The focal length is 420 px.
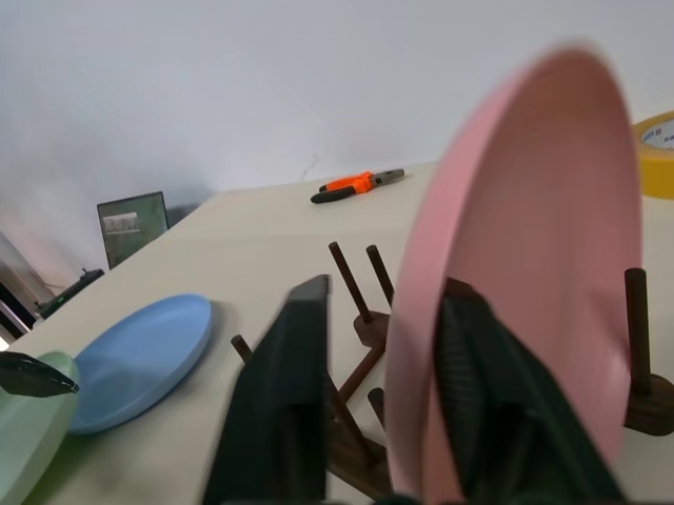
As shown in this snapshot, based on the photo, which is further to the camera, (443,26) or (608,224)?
(443,26)

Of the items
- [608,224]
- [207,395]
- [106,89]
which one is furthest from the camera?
[106,89]

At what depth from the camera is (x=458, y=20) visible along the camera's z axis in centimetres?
48.3

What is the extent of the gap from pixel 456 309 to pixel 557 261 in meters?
0.126

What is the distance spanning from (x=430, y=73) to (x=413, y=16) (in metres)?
0.071

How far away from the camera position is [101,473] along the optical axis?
331 mm

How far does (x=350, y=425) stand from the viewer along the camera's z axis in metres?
0.235

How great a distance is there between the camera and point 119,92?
87.0 centimetres

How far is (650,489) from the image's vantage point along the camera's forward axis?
0.653 feet

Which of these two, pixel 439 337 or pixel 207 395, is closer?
pixel 439 337

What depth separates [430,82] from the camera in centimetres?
54.5

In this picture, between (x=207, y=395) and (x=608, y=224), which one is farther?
(x=207, y=395)

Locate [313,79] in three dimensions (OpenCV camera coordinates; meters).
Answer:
(-0.030, -0.269, 0.640)

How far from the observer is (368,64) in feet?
1.897

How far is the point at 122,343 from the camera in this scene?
48.7 centimetres

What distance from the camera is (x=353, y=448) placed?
24.8cm

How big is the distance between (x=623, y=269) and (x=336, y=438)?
0.599 ft

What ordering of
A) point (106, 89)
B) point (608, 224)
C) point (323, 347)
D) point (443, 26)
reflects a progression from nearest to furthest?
point (323, 347) < point (608, 224) < point (443, 26) < point (106, 89)

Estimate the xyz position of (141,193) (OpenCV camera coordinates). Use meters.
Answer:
(-0.486, -0.154, 1.052)

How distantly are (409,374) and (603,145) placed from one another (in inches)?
5.66

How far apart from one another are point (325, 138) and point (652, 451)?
23.33 inches

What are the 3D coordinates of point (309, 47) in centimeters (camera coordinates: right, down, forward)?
(-3.5, -30.5, 61.2)

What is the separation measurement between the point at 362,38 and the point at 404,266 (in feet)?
1.828
